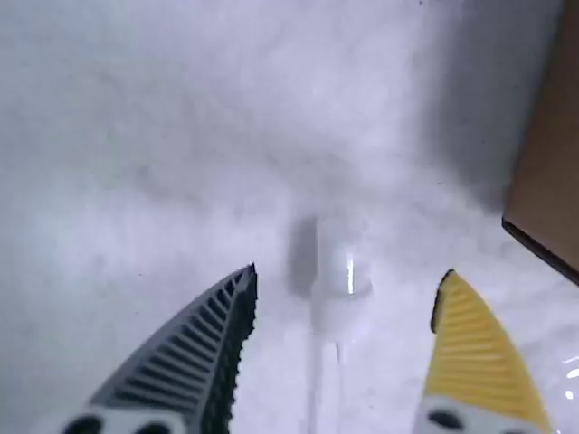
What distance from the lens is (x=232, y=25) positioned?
0.434 feet

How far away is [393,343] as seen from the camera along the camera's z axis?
6.69 inches

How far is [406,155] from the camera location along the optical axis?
0.482ft

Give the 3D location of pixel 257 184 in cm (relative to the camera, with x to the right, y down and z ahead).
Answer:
(-1.2, -1.2, 14.8)

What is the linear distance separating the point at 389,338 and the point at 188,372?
10.4 centimetres

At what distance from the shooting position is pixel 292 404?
0.177 meters

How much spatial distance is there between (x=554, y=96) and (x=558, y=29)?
0.023m

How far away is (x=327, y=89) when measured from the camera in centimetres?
13.9

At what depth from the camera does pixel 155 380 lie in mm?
84

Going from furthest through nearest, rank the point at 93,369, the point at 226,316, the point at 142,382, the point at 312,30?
the point at 93,369 → the point at 312,30 → the point at 226,316 → the point at 142,382

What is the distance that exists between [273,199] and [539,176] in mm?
89

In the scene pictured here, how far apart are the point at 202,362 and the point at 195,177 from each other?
0.242ft

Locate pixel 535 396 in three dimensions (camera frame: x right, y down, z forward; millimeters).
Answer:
(48, 35, 80)

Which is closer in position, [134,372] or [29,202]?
[134,372]

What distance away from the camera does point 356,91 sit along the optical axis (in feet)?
0.458

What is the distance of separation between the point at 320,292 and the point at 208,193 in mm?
58

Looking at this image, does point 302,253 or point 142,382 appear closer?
point 142,382

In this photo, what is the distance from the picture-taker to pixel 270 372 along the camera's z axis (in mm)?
172

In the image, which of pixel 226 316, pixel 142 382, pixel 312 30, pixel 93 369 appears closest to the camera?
pixel 142 382

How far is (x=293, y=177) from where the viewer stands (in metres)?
0.148

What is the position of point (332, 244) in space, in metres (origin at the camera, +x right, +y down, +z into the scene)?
(0.016, 0.010, 0.156)

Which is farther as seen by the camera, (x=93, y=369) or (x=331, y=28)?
(x=93, y=369)

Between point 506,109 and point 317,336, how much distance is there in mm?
110
